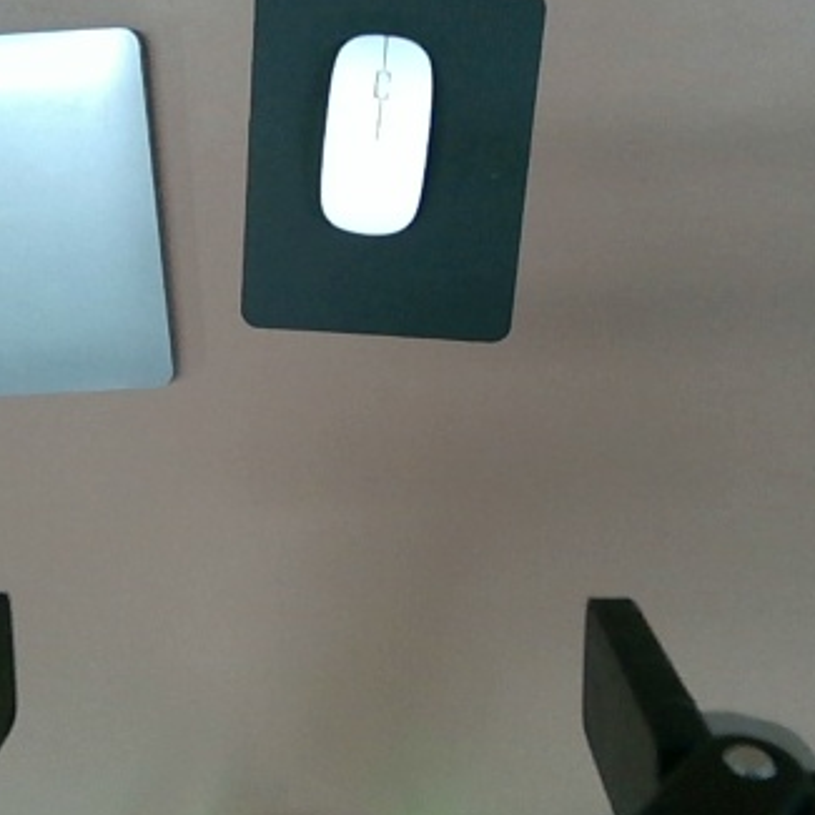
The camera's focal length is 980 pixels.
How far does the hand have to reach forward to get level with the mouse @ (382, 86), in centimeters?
about 38.8 centimeters

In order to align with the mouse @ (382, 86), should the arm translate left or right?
right

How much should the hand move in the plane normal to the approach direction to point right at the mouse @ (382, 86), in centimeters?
2.3 centimeters to the right and 13.5 centimeters up

